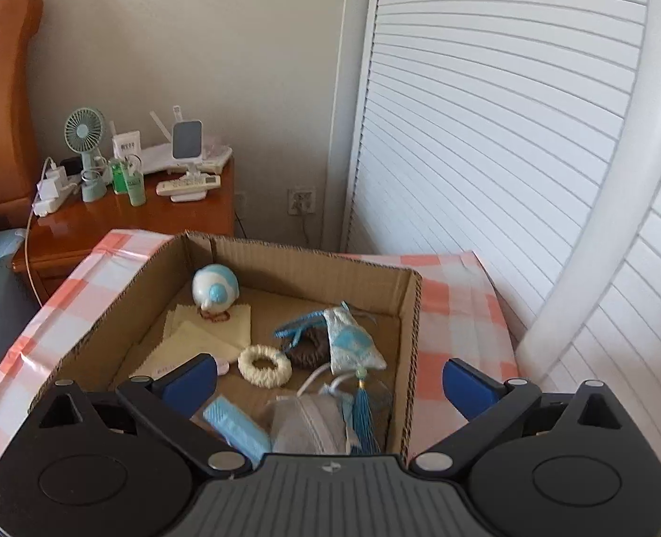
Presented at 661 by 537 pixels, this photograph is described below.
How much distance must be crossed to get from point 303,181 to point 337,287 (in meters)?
0.726

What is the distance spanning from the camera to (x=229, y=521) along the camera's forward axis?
0.132 feet

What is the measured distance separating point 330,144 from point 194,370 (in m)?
0.925

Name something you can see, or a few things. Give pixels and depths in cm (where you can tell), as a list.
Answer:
- cardboard box (412, 332): 26.7 cm
- blue lace sachet (350, 346)

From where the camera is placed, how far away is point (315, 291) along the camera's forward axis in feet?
1.192

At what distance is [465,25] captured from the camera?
1.320 ft

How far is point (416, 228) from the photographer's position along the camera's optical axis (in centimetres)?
65.9

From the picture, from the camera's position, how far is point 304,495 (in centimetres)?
4.8

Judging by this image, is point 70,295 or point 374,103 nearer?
point 70,295

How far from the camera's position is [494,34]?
35.2 centimetres

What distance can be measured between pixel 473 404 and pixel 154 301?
313mm

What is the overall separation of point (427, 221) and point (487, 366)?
0.345m

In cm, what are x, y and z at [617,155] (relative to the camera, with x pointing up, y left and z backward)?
(9.4, -23.2, -20.3)

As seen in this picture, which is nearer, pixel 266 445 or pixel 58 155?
pixel 266 445

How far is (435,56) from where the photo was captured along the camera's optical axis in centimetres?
49.9

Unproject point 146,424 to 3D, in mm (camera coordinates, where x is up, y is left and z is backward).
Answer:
(-34, 40, -64)

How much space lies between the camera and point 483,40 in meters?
0.378

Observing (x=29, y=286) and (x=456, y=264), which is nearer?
(x=456, y=264)
